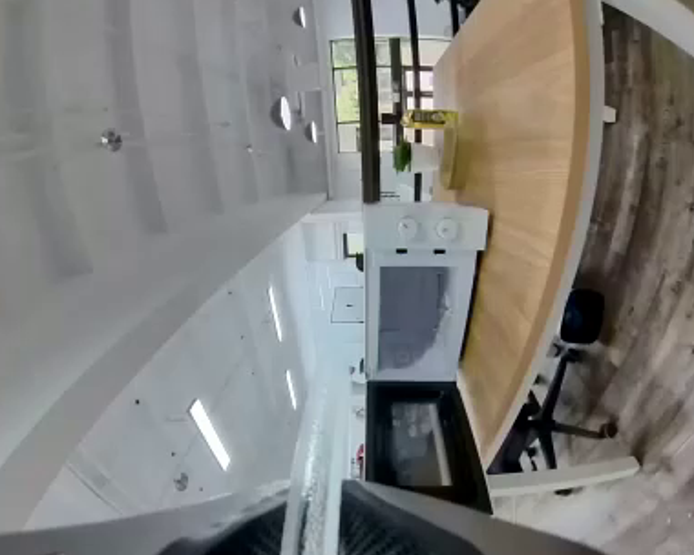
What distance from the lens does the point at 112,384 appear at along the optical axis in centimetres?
99.2

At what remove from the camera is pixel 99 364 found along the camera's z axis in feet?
3.14

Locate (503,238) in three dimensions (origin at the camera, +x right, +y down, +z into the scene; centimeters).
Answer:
(30.2, -8.6, 51.4)

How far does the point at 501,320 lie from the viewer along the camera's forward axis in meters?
0.50

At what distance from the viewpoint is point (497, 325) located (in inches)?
20.40

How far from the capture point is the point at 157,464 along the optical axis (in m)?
2.18

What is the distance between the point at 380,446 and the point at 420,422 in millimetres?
124

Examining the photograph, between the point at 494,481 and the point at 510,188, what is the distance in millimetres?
788

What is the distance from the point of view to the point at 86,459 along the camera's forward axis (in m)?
1.50

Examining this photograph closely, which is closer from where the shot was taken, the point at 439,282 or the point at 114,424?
the point at 439,282

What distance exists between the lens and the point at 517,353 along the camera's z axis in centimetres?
42.6

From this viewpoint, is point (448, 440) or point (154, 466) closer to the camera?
point (448, 440)

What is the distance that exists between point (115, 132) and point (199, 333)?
248.3 cm

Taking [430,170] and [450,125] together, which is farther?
[430,170]

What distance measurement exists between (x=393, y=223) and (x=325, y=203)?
6.12m

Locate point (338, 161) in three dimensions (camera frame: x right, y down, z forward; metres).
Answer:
(-0.166, -2.650, 6.309)

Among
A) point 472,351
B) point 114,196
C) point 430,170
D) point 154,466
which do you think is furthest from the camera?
point 154,466

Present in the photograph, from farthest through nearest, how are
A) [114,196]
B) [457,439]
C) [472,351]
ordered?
1. [114,196]
2. [472,351]
3. [457,439]

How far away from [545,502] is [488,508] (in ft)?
4.64

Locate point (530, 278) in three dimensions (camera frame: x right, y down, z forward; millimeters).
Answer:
(297, -10, 413)

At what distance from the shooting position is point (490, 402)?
49.8 centimetres

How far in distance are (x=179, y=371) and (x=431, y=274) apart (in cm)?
335.4

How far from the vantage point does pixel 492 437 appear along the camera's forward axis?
490mm
